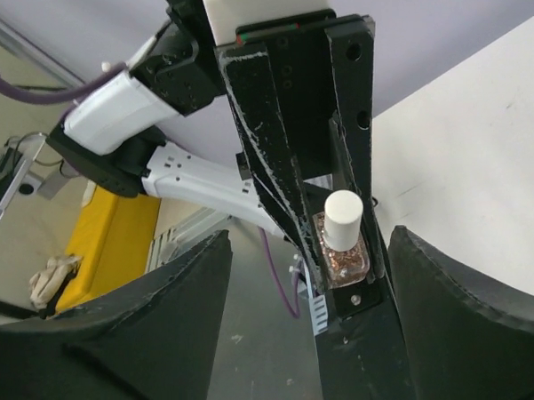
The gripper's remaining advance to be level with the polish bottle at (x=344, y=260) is 0.8 cm.
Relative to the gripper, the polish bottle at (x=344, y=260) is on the right.
